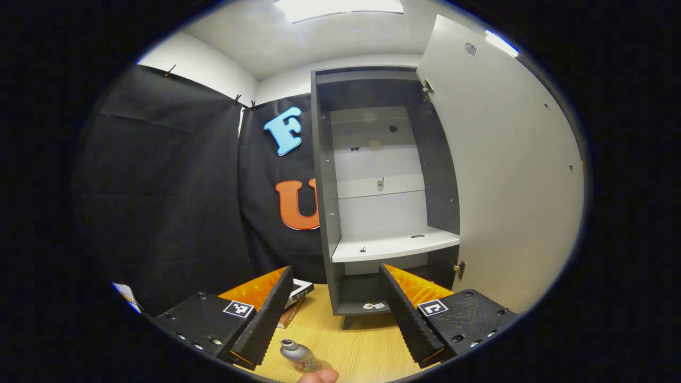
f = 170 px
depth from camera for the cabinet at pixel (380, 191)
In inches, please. 24.5 inches
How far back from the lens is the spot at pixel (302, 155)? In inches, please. 35.6 inches
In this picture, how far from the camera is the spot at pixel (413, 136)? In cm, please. 63.4 centimetres
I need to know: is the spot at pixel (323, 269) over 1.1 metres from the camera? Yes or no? no
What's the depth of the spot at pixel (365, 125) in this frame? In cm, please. 65.4 centimetres
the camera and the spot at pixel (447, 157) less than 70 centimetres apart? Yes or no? yes
